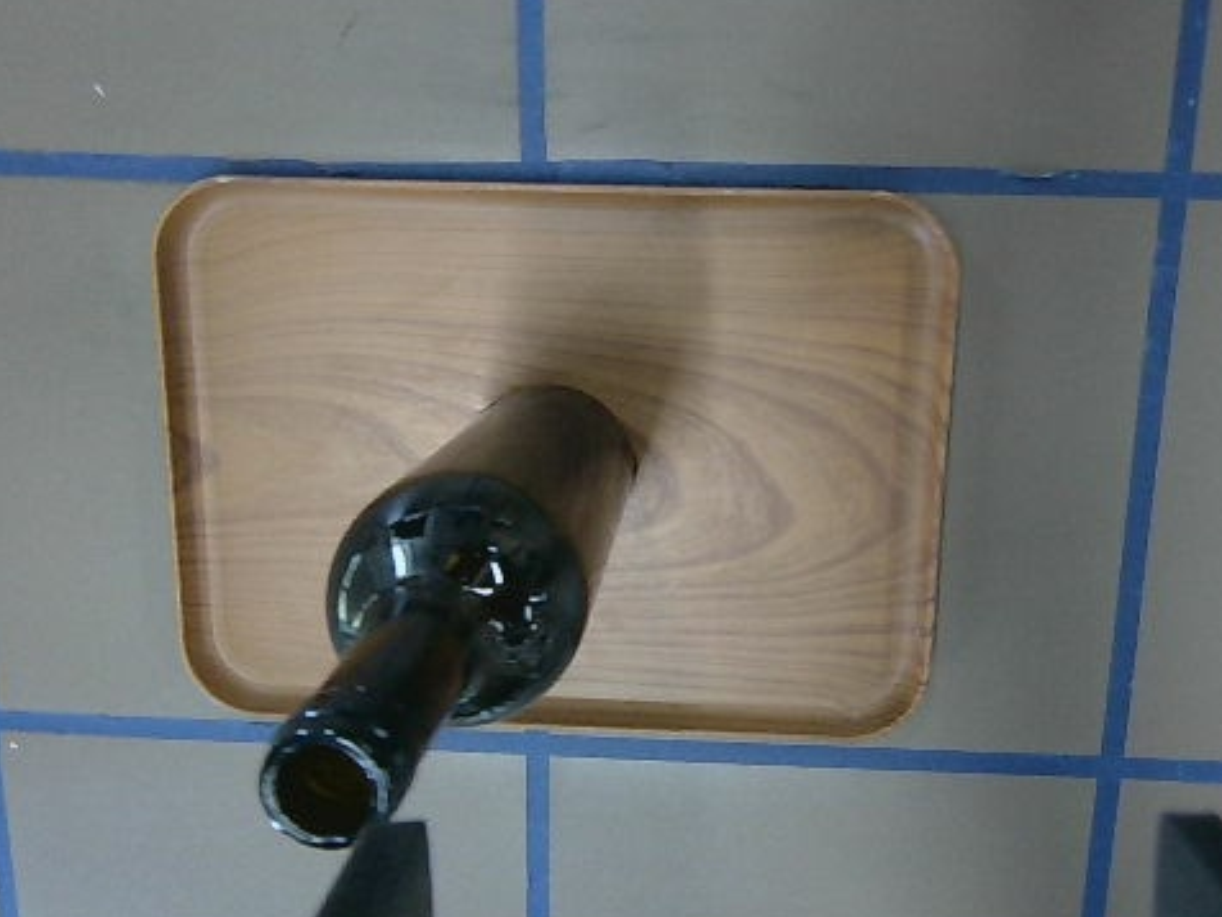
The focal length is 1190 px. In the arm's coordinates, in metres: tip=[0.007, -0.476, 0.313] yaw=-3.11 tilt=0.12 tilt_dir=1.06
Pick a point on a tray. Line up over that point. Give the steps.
Tray: pixel (768, 332)
Where the gripper would land: (771, 404)
Error right in the picture ≈ -0.001 m
Error up in the picture ≈ 0.028 m
Picture right, in the arm's axes = (cos(yaw), sin(yaw)) = (cos(-3.11), sin(-3.11)) = (-1.000, -0.032)
Picture up, in the arm's axes = (-sin(yaw), cos(yaw)) = (0.032, -1.000)
Move = error right * picture right + error up * picture up = -0.001 * (-1.000, -0.032) + 0.028 * (0.032, -1.000) = (0.002, -0.028) m
Goal = tip + move = (0.007, -0.476) + (0.002, -0.028) = (0.009, -0.504) m
Distance to move = sqrt(0.002^2 + (-0.028)^2) = 0.028 m
Already lined up (within 0.02 m)? 0.028 >= 0.02, so no
